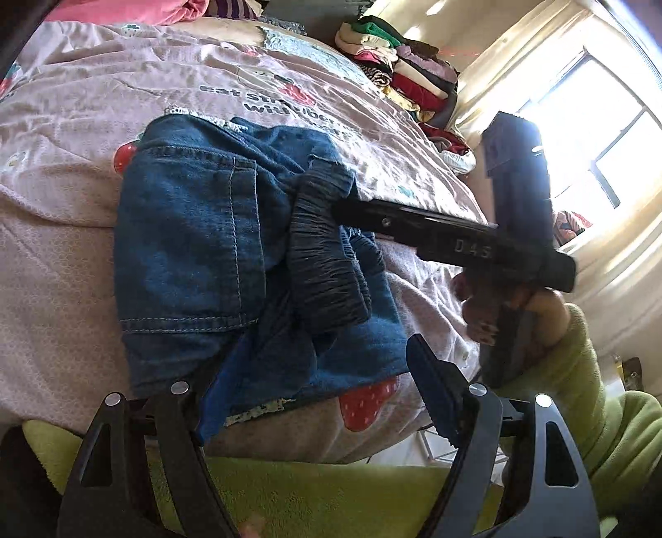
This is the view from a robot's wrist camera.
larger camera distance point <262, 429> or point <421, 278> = point <421, 278>
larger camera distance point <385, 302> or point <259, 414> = point <385, 302>
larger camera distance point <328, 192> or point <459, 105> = point <459, 105>
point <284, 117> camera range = 26.0 cm
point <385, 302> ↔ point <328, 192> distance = 9.7 cm
